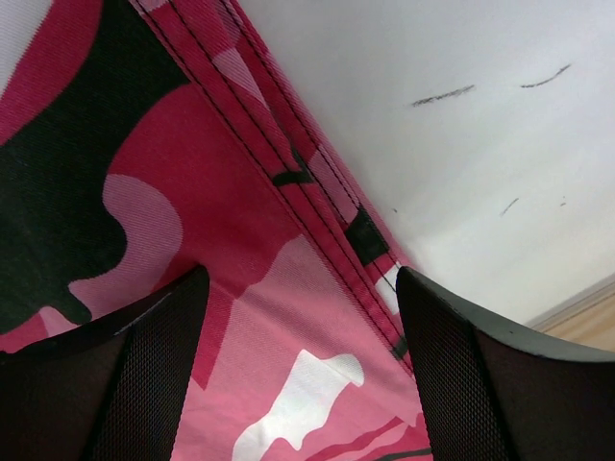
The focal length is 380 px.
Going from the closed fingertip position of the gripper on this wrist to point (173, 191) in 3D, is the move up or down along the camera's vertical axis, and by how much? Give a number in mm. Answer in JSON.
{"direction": "up", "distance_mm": 32}

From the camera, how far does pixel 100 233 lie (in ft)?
0.410

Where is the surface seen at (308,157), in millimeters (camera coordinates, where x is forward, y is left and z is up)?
(131, 0, 26)

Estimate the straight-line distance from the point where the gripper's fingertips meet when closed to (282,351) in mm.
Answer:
46

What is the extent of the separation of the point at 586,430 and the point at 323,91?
0.361 feet

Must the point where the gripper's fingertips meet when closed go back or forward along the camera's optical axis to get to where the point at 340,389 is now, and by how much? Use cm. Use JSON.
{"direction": "forward", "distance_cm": 5.1}

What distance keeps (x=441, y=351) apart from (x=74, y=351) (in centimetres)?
8.6

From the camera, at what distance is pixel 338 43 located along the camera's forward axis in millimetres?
119

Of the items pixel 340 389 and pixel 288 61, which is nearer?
pixel 288 61

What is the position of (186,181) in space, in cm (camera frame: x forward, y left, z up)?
(12.3, 4.0, 1.6)

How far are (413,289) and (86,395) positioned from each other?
9.6 centimetres

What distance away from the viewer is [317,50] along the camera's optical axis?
0.119m

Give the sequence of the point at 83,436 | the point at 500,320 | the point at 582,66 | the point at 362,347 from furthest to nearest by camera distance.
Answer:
1. the point at 362,347
2. the point at 582,66
3. the point at 500,320
4. the point at 83,436

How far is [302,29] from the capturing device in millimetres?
115

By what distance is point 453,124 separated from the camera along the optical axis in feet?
0.461

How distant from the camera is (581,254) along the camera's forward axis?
19.2 centimetres

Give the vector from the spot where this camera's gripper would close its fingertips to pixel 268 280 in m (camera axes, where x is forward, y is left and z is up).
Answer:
(0.000, 0.012, -0.001)

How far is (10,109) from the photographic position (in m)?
0.101

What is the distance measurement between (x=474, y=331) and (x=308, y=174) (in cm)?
7.3

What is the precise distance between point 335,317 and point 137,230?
88 millimetres

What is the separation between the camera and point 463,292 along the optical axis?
188 millimetres

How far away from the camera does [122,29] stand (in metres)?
0.098

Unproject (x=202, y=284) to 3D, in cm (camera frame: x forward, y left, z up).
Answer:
(13.8, 3.9, -1.9)

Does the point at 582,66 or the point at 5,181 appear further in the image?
the point at 582,66

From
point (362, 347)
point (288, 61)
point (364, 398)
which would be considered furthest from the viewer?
point (364, 398)

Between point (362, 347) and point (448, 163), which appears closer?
point (448, 163)

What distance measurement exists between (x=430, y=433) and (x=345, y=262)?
66mm
